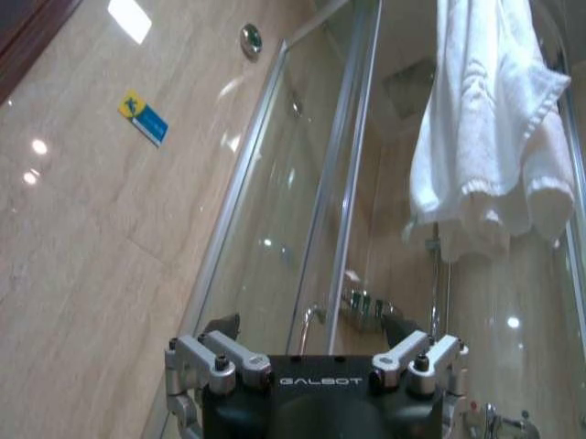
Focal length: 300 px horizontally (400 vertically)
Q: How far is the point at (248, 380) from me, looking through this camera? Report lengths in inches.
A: 4.6 inches
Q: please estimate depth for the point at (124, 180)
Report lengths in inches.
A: 29.3 inches
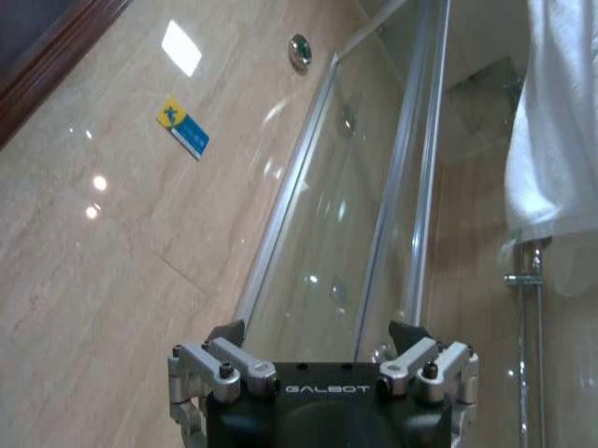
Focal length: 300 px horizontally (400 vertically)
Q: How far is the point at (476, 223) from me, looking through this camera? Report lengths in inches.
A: 53.9 inches
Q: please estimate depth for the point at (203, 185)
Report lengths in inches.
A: 29.7 inches
